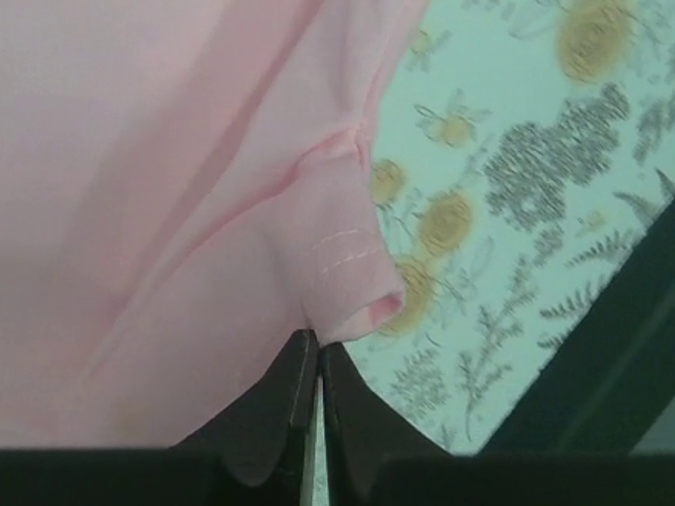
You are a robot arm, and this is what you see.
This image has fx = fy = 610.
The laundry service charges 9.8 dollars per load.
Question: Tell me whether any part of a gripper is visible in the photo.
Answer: Yes, dark gripper fingers are visible at the bottom of the photo.

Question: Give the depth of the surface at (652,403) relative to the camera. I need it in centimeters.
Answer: 39.7

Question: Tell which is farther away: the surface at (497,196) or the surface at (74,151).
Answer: surface at (497,196)

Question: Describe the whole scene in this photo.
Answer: A pink piece of fabric that looks like a garment, with a stitched hem, lies spread over a pale green surface printed with flowers and leaves. Two dark gripper fingers reach in from the bottom and meet at the edge of the fabric. A dark green band runs diagonally along the right side.

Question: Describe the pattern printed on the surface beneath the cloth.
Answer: It has a botanical print of yellow flowers and grey leafy sprigs on a pale green background.

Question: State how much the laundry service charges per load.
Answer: The laundry service charges 9.8 dollars per load.

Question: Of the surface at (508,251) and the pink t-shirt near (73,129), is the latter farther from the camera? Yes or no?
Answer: no

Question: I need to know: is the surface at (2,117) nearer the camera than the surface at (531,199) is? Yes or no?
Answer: yes

